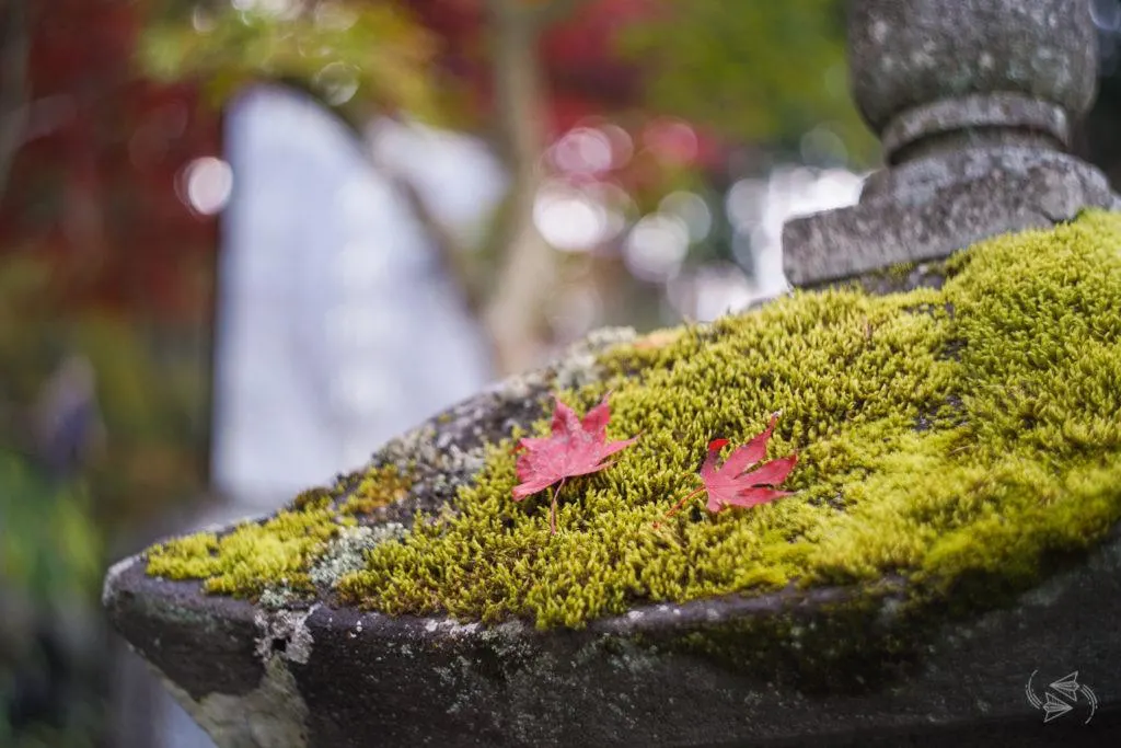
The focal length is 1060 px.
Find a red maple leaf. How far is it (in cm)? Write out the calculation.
Pixel: (737, 476)
Edge pixels: (666, 515), (796, 455)
Size in pixels = sqrt((796 - 666)^2 + (515 - 455)^2) = 143 px
True size: about 5.5 cm
Depth = focal length * true size / size in pixels = 1060 * 5.5 / 143 = 40.8 cm
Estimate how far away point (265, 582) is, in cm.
45.3
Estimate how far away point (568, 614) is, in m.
0.38
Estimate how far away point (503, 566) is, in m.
0.41
